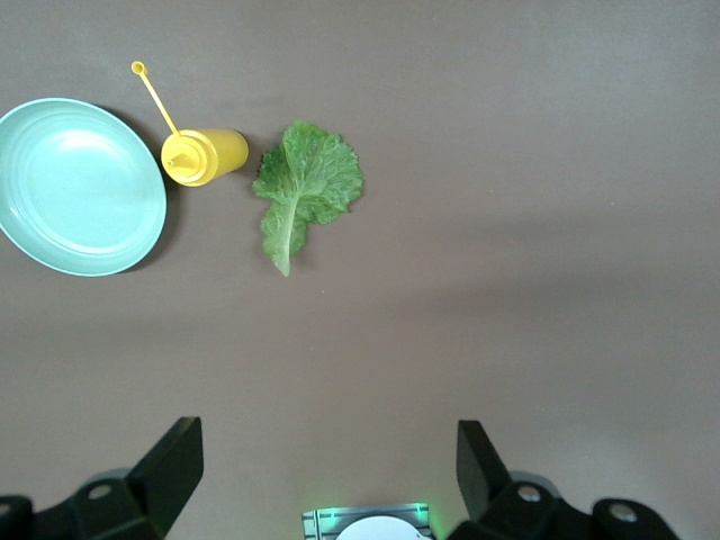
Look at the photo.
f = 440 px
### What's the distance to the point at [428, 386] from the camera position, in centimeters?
60.7

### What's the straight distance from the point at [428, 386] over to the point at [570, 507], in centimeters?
51.3

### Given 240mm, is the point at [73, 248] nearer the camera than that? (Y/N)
N

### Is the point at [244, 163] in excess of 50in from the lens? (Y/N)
N

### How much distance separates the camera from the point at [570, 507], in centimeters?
10.6

